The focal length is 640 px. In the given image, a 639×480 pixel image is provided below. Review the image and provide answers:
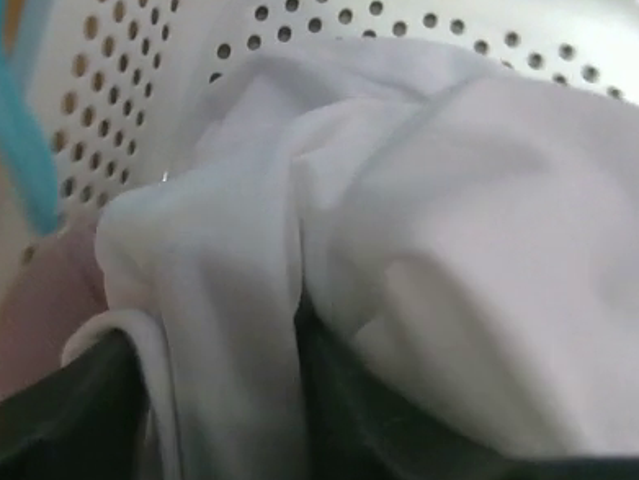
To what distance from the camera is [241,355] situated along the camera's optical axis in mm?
124

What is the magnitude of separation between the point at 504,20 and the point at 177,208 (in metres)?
0.180

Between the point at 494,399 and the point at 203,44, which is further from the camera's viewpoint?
the point at 203,44

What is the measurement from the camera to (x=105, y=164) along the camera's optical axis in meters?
0.213

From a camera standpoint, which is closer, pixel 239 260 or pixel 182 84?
pixel 239 260

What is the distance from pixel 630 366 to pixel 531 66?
18.0cm

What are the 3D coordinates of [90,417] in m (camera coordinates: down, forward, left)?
(0.025, 0.087, 0.033)

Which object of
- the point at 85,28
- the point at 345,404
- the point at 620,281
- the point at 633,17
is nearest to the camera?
the point at 345,404

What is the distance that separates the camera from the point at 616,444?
3.68 inches

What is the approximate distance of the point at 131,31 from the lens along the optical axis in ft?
0.703

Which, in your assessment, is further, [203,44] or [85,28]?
[203,44]

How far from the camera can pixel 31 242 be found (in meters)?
0.170

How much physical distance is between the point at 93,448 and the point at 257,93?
0.164m

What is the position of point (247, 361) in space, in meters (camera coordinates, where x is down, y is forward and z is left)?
(0.024, 0.124, 0.014)

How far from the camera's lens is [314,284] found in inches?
5.02

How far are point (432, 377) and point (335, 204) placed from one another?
0.038 m

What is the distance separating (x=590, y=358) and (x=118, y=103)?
0.168 metres

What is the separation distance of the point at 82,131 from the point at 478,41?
0.506 ft

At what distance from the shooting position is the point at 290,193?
0.127 metres

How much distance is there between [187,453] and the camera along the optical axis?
0.121 meters

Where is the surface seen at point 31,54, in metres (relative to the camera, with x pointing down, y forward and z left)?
(-0.051, 0.168, 0.078)

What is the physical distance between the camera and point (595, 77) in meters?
0.256

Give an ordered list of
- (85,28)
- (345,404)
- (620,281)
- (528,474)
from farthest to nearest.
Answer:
(85,28) → (620,281) → (345,404) → (528,474)
